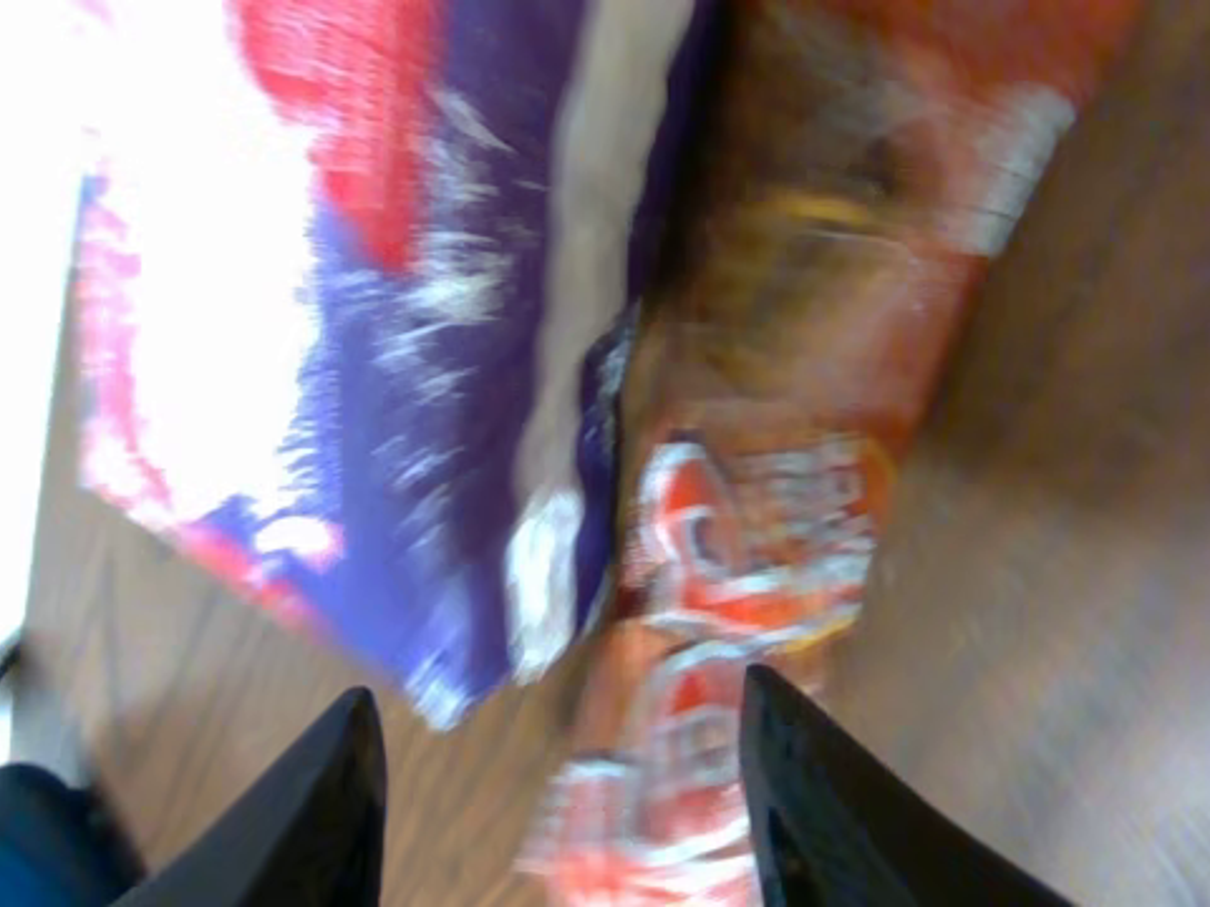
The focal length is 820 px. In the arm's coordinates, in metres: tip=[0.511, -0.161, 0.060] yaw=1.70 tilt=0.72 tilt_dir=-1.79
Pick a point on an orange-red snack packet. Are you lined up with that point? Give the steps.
Orange-red snack packet: at (797, 507)
Going straight down, the gripper lands at: (722, 627)
Offset right in the picture ≈ 0.011 m
Offset up in the picture ≈ 0.022 m
Picture right, in the arm's axes = (cos(yaw), sin(yaw)) = (cos(1.70), sin(1.70)) = (-0.129, 0.992)
Picture up, in the arm's axes = (-sin(yaw), cos(yaw)) = (-0.992, -0.129)
Move = offset right × picture right + offset up × picture up = 0.011 × (-0.129, 0.992) + 0.022 × (-0.992, -0.129) = (-0.023, 0.008) m
Target = tip + move = (0.511, -0.161) + (-0.023, 0.008) = (0.488, -0.153) m
Length of the move = √((-0.023)² + 0.008²) = 0.024 m
Lined up (within 0.02 m)? 0.024 ≥ 0.02, so no
